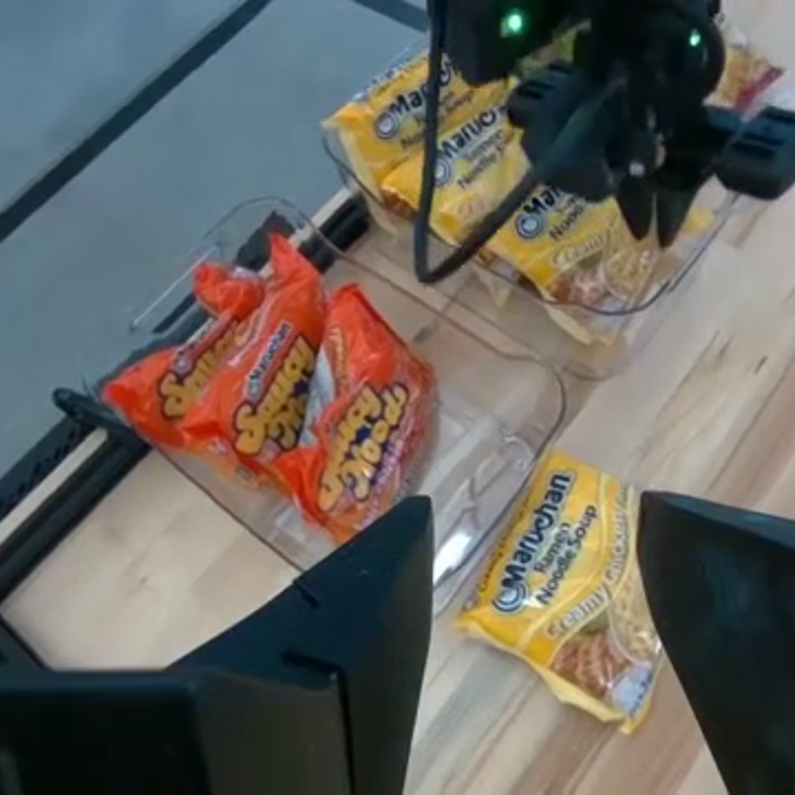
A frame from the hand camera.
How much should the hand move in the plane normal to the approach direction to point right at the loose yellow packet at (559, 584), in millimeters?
right: 40 mm and down: 175 mm

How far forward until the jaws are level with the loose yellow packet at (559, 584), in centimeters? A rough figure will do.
approximately 24 cm

